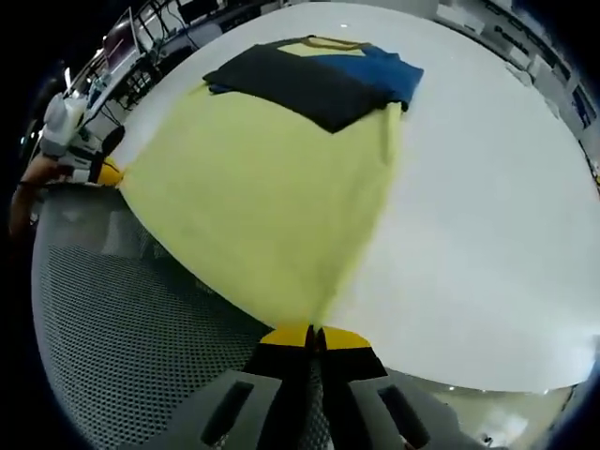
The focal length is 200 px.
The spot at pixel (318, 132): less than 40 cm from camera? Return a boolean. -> True
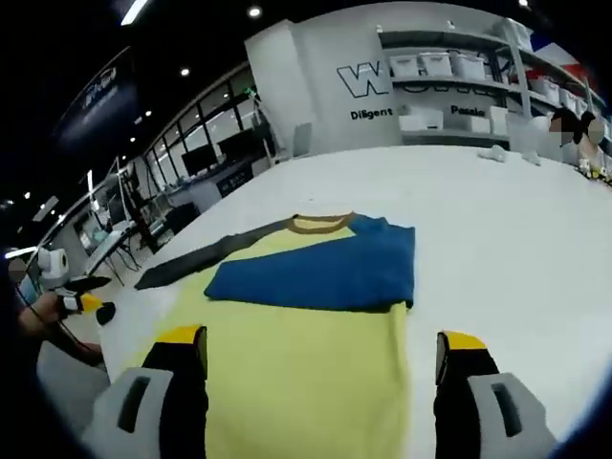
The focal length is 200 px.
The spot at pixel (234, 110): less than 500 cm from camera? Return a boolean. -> True
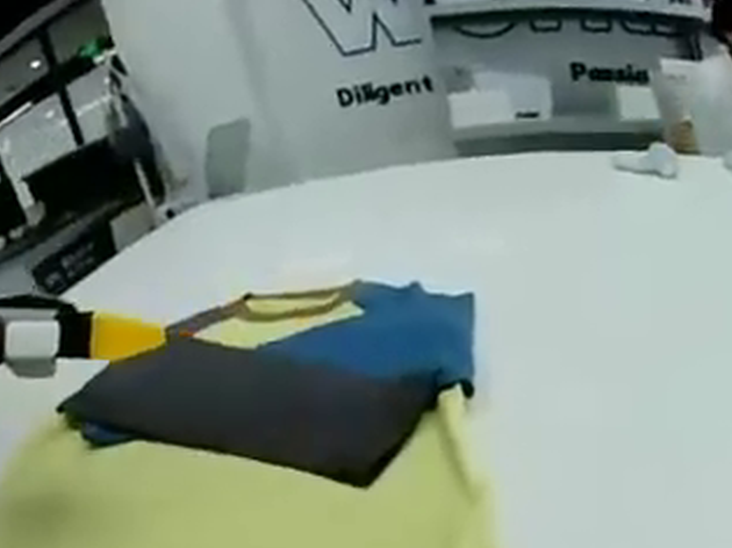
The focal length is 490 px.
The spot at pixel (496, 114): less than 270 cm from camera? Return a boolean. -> True
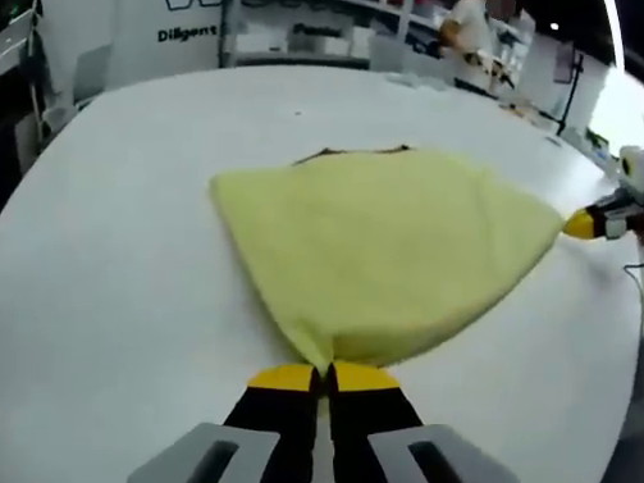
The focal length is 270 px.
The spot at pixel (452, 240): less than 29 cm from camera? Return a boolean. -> True
